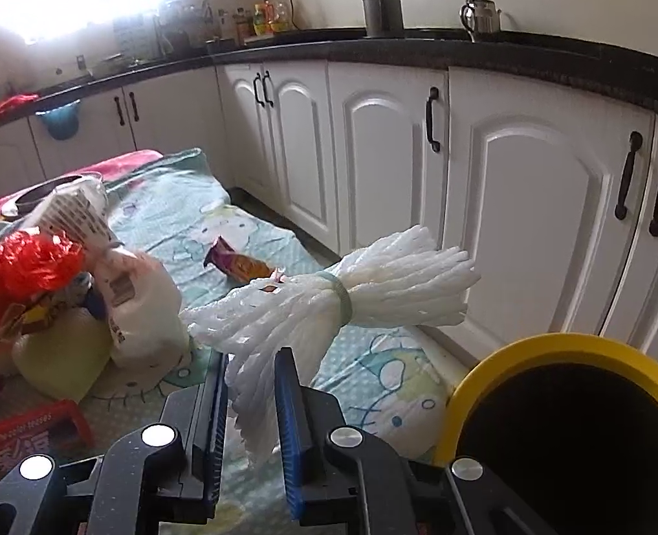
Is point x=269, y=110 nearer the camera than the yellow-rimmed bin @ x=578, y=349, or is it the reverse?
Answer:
yellow-rimmed bin @ x=578, y=349
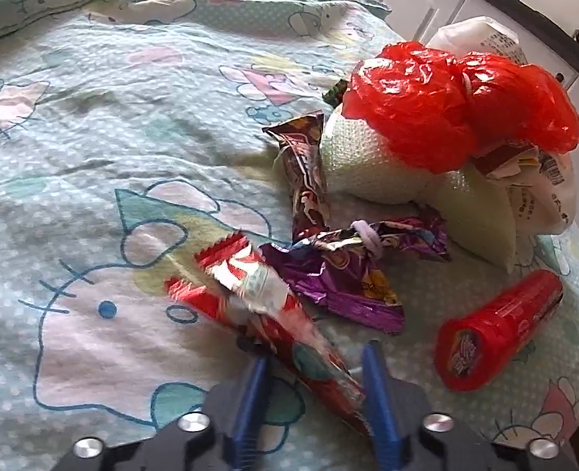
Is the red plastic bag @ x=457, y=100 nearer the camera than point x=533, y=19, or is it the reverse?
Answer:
red plastic bag @ x=457, y=100
